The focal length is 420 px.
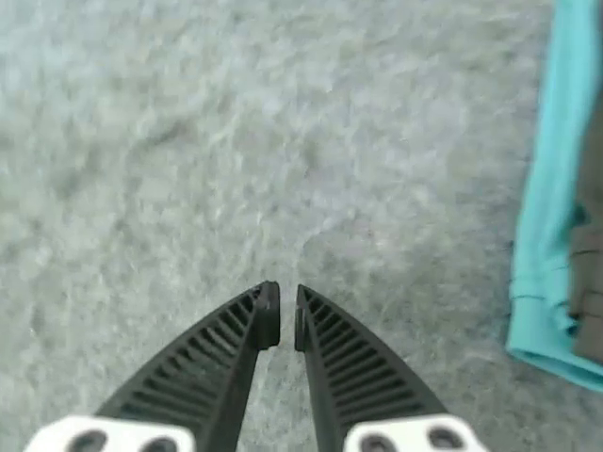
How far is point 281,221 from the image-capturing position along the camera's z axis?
17.4 cm

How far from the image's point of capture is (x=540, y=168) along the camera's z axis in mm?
168

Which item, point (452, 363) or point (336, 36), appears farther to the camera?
point (336, 36)

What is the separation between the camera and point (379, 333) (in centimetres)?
15.9

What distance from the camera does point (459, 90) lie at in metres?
0.192

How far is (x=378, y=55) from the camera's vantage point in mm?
199

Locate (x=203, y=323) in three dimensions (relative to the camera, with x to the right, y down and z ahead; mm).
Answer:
(-27, 25, 109)

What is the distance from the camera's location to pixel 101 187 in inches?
7.13

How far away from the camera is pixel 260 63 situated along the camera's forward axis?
200mm

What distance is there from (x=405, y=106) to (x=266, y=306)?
117 mm

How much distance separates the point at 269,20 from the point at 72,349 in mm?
169

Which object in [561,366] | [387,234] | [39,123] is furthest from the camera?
[39,123]

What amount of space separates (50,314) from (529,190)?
0.193 meters

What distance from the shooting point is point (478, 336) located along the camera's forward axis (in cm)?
15.8

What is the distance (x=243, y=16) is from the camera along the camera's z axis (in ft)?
0.686

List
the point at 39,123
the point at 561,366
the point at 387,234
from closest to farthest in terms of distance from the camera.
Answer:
the point at 561,366, the point at 387,234, the point at 39,123

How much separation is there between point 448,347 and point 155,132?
0.495 ft

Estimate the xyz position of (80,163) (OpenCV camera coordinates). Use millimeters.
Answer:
(-100, -27, 185)

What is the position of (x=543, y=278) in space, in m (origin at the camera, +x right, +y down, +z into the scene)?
(0.079, 0.018, 0.144)

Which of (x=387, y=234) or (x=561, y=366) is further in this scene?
(x=387, y=234)

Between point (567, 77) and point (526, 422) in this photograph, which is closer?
point (526, 422)

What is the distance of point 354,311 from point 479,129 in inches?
3.79

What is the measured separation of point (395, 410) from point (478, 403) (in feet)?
0.278
